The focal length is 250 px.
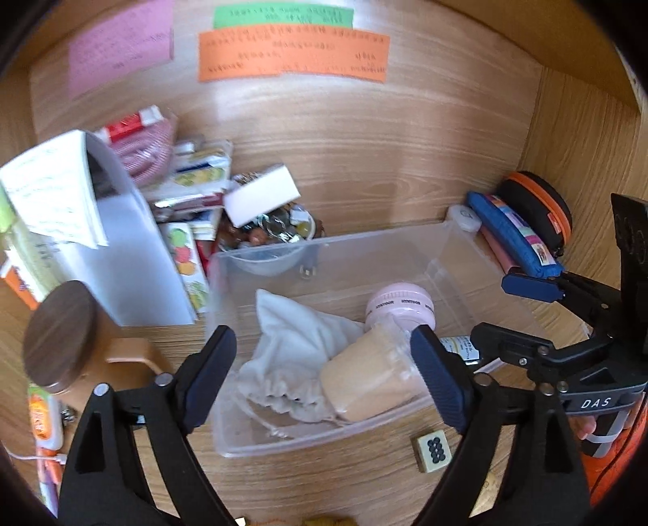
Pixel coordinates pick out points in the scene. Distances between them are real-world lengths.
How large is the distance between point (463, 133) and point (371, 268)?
25.8cm

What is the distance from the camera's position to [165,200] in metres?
0.16

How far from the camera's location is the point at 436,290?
0.28 metres

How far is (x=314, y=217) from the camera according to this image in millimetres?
341

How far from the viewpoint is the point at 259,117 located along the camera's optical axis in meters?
0.24

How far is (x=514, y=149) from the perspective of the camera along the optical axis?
1.068ft

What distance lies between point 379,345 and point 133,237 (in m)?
0.20

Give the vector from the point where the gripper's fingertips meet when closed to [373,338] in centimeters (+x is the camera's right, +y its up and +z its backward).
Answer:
(3.2, -1.5, -2.3)

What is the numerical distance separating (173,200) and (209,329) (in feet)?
0.33

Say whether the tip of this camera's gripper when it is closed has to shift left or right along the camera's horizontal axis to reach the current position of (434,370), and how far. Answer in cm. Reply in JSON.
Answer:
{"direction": "right", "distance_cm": 4.4}

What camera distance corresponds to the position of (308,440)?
10.6cm

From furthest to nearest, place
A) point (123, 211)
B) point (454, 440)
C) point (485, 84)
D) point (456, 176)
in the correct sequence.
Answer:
point (456, 176)
point (485, 84)
point (454, 440)
point (123, 211)

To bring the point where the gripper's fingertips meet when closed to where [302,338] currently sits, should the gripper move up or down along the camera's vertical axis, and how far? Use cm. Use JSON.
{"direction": "down", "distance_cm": 2.4}

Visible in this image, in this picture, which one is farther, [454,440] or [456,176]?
[456,176]

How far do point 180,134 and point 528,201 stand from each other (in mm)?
496

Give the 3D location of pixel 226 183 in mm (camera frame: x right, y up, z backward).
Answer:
(-77, 61, -179)

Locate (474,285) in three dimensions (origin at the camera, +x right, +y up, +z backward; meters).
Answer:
(0.162, -0.026, -0.234)

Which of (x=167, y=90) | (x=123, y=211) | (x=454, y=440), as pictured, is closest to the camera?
(x=123, y=211)

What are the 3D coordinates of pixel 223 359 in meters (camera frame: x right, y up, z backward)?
(-0.042, -0.041, -0.093)

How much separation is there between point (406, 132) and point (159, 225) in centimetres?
30.6

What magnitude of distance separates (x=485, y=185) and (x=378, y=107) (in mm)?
263

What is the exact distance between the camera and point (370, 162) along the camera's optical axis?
30.7 cm

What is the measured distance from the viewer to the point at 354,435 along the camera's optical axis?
16.6 centimetres

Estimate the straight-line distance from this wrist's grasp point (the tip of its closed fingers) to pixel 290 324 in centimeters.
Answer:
7.1

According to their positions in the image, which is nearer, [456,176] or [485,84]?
[485,84]

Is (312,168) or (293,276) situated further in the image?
(312,168)

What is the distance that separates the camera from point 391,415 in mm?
116
